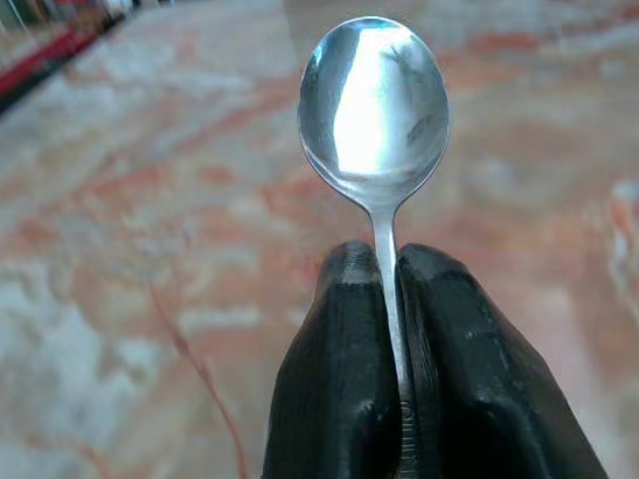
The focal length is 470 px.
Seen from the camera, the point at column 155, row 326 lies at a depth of 21.3 cm.
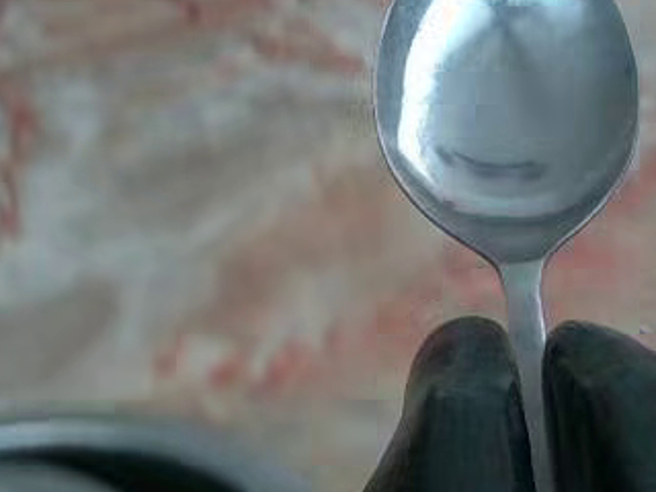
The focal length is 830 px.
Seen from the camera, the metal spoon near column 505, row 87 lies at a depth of 12.5 cm.
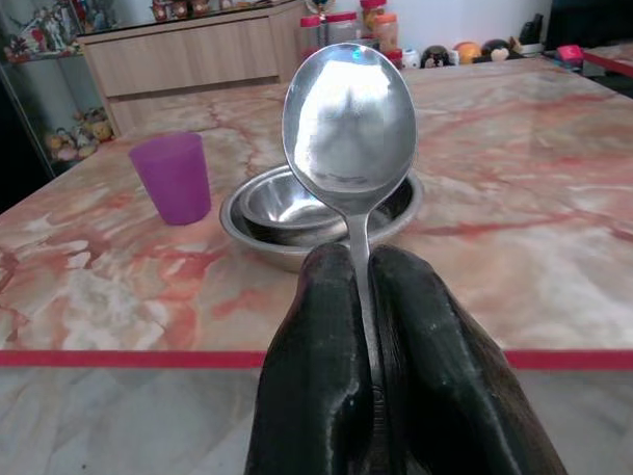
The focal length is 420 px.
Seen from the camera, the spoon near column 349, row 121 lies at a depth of 12.7 cm.
